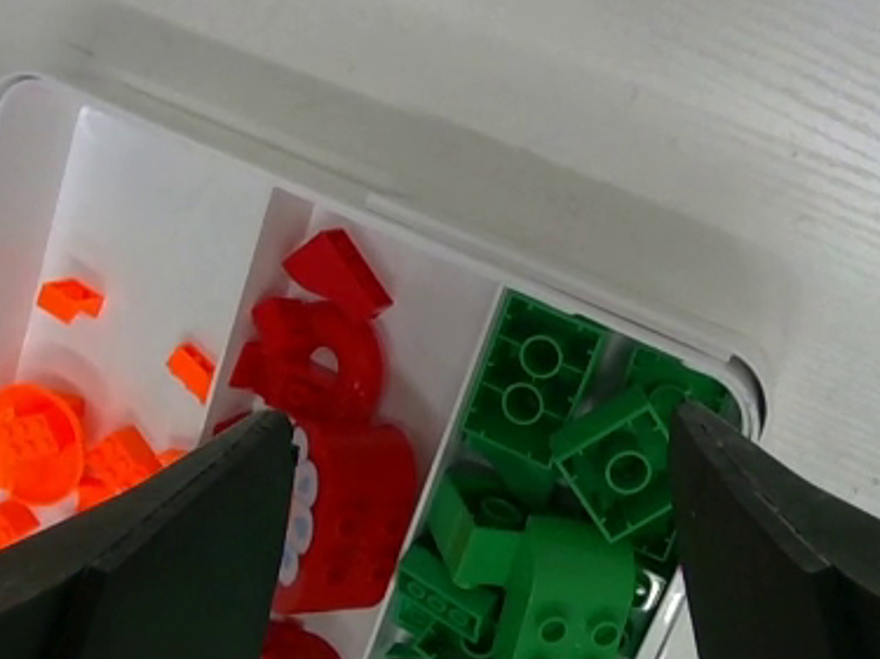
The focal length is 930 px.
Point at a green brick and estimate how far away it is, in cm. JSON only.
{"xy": [571, 587], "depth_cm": 26.4}
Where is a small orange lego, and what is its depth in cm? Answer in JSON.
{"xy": [66, 299], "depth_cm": 33.5}
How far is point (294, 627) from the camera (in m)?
0.340
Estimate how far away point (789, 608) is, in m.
0.084
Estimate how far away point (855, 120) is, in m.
0.278
